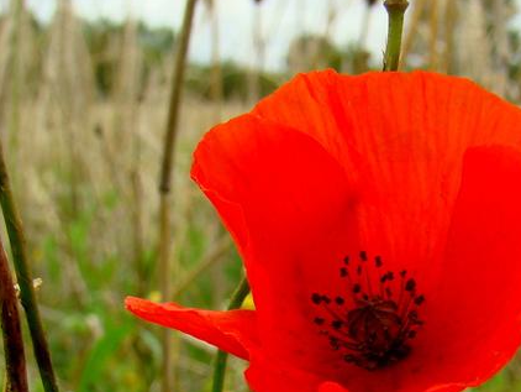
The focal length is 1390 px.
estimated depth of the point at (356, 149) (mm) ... 207
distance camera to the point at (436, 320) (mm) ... 218
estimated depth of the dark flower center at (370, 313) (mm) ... 218
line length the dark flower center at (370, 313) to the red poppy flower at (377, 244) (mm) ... 11
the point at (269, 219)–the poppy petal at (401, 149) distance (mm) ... 22
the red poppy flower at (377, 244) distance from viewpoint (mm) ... 219
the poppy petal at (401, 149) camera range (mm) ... 204
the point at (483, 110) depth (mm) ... 195
